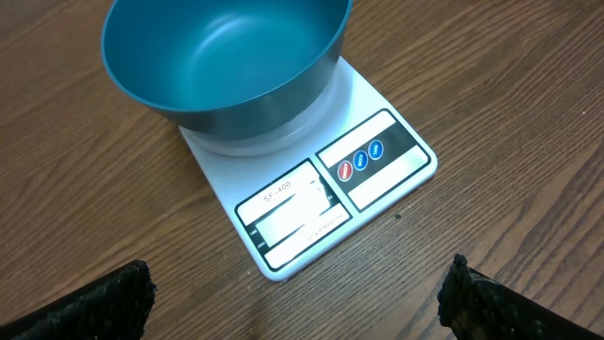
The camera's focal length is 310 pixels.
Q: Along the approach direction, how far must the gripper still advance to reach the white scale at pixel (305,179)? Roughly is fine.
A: Approximately 13 cm
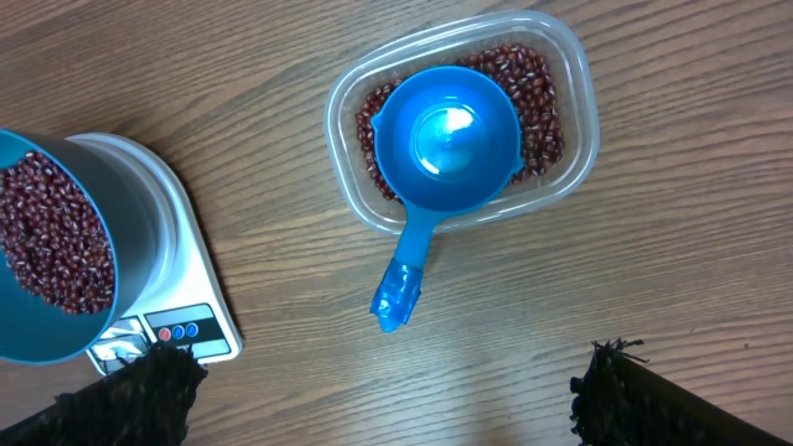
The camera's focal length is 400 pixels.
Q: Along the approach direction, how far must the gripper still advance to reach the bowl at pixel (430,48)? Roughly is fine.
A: Approximately 19 cm
